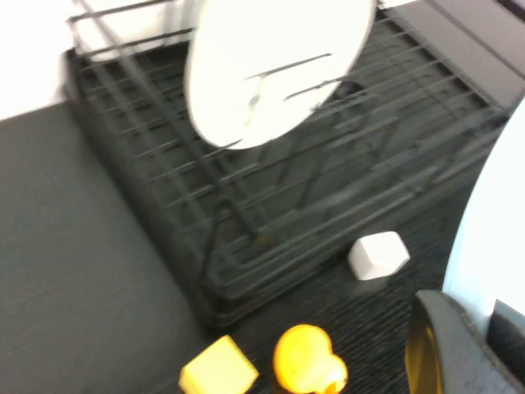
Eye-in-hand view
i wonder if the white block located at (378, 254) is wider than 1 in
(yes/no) yes
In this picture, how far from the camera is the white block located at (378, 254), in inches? The white block located at (378, 254) sits about 17.1 in away.
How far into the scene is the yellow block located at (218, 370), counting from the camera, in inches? The depth is 13.4 in.
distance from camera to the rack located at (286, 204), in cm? The depth is 47.6 cm.
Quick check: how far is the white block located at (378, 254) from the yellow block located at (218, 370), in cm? Just about 17.6 cm.
